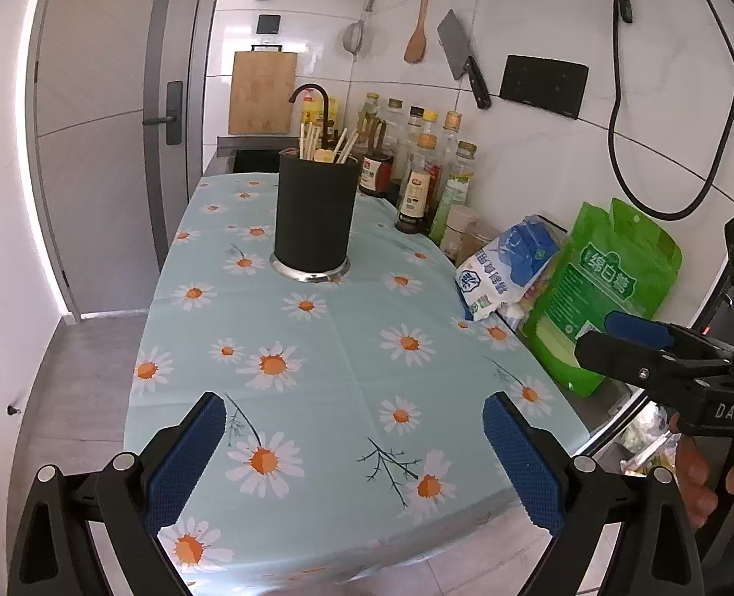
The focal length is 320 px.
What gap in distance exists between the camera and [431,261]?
21.53 inches

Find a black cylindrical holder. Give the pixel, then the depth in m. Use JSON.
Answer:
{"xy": [314, 213], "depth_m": 0.388}

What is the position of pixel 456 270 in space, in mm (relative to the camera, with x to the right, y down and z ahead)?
(142, -44, 493)

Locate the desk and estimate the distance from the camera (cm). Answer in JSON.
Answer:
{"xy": [334, 375], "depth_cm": 31.1}

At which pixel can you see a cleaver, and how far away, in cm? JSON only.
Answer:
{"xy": [462, 57], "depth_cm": 50.3}

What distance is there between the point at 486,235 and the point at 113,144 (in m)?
1.449

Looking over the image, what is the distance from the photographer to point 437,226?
1.939 ft

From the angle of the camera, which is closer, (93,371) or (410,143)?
(410,143)

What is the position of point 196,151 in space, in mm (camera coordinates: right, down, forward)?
(-709, -621, 1114)

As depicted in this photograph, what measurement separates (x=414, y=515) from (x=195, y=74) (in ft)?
4.769

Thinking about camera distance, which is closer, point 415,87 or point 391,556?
point 391,556

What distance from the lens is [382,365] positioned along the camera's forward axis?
1.092 feet

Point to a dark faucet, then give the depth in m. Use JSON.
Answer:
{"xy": [326, 113], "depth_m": 1.064}

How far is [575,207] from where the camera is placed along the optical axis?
0.368 metres

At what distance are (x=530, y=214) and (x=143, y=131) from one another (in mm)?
1408

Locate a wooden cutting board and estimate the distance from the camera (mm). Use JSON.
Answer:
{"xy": [260, 93], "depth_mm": 1038}

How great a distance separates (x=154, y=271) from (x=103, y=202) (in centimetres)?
45.1

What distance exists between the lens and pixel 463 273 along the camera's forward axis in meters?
0.470

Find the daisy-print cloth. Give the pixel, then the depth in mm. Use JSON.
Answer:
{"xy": [303, 401], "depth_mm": 279}

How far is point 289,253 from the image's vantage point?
42.7 centimetres

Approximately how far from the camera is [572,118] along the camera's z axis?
0.336 m

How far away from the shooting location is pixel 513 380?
0.343 metres

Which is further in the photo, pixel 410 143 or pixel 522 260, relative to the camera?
pixel 410 143
